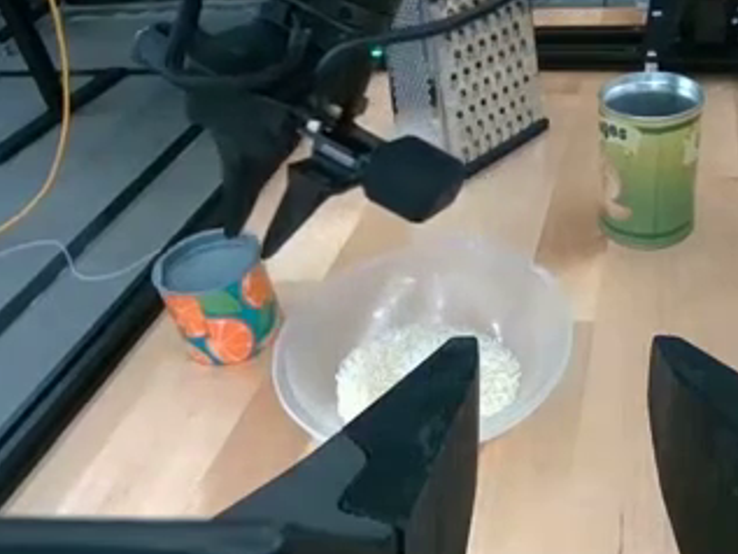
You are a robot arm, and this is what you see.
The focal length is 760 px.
Query: Depth check: is the spot at (371, 50) in front of the spot at (455, 299) from the camera's point of view? (Y/N)
Result: Y
Query: Please give distance of the spot at (91, 359) from the spot at (371, 50). Tell me briefly.
Result: roughly 0.258 m
Query: Tell me how far into the scene the spot at (694, 280) sits, measured from the camera. Tell me briefly.
Result: I'd estimate 0.454 m.
Query: Is the spot at (166, 136) in front of the spot at (91, 359), as seen from the camera? (Y/N)
Result: N
